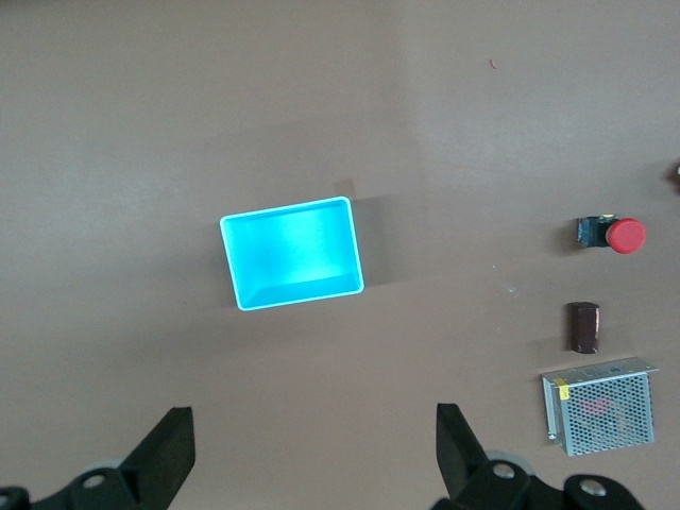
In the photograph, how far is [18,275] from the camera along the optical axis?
1.755 ft

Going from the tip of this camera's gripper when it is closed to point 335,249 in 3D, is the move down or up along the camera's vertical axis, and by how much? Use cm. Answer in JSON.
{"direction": "up", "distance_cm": 7.5}

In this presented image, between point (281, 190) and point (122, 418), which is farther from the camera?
point (122, 418)

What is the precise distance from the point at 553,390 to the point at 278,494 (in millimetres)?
401

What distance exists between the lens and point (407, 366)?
54.6 cm

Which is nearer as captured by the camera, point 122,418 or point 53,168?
point 53,168

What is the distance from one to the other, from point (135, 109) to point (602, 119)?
0.57 meters

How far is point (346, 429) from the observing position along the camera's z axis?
56.3cm

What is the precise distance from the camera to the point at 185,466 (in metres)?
0.14

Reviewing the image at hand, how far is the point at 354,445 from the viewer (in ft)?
1.86

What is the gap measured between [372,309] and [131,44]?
43.6 cm

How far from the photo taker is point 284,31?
481 mm

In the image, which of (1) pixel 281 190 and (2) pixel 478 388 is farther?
(2) pixel 478 388

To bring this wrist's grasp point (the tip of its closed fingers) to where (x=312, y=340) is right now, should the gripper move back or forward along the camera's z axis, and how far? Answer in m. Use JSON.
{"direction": "forward", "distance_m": 0.378}

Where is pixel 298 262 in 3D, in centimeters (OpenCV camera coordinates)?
(-5.8, 0.4, 52.6)

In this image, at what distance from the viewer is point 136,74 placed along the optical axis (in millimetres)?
491

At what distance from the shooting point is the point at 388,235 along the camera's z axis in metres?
0.52

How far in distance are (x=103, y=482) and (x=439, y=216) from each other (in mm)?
461

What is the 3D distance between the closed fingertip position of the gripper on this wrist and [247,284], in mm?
346

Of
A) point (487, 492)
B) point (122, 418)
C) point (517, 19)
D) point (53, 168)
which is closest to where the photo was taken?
point (487, 492)

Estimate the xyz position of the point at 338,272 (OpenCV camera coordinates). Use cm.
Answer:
(-0.6, 1.6, 52.6)

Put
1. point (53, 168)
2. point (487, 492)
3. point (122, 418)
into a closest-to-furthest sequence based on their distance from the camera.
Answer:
point (487, 492) < point (53, 168) < point (122, 418)

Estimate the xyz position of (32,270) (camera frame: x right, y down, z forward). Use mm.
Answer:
(-406, 14, 533)

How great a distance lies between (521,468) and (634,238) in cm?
43.2

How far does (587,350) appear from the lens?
0.52m

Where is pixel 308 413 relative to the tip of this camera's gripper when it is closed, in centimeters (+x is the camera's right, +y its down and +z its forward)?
(-3.7, 14.8, 39.6)

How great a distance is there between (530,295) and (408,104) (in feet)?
0.94
